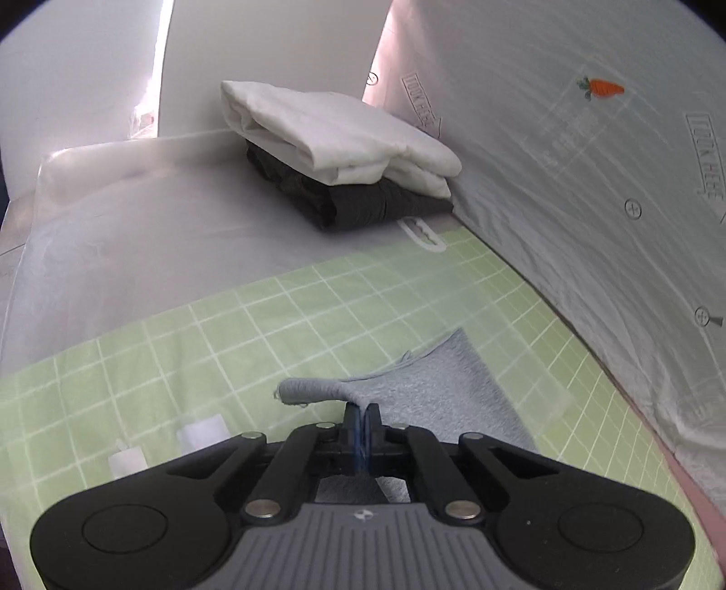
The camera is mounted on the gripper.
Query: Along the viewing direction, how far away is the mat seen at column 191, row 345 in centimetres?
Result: 26cm
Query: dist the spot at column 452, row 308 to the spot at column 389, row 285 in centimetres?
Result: 8cm
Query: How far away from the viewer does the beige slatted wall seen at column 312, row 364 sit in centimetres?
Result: no beige slatted wall in view
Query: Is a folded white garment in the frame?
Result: yes
